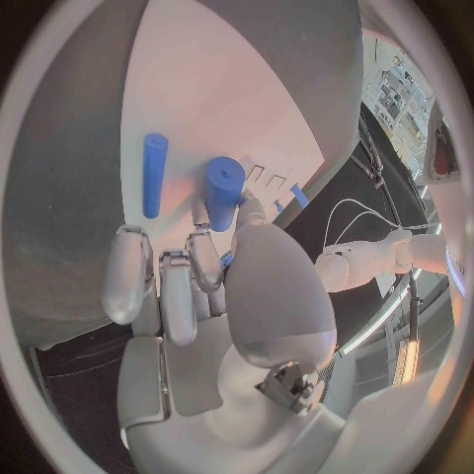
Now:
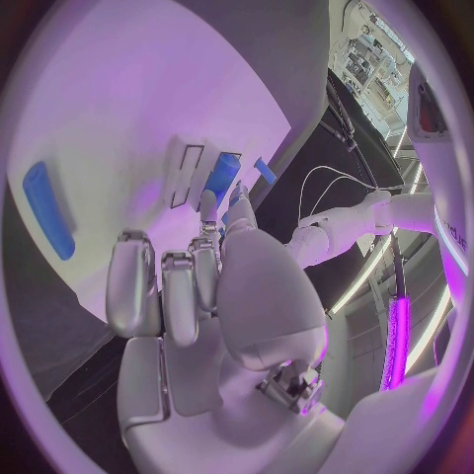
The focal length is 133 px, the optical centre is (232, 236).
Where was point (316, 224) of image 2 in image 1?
[339, 253]
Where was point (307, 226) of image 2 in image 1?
[331, 254]
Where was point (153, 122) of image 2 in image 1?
[238, 141]
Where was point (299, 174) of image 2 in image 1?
[328, 204]
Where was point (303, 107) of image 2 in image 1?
[336, 142]
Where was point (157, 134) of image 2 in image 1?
[238, 150]
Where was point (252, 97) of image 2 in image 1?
[299, 134]
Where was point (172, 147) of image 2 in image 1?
[243, 161]
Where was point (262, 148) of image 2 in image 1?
[299, 176]
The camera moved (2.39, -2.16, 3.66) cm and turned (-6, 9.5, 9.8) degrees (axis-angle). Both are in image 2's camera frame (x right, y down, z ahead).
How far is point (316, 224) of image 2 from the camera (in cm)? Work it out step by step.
Same point in image 1: (339, 253)
Lens distortion: too large to triangulate
Depth by eye ≈ 31.4 cm
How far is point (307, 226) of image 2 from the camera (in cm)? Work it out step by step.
Same point in image 1: (331, 254)
Lens distortion: too large to triangulate
Depth by eye ≈ 31.5 cm
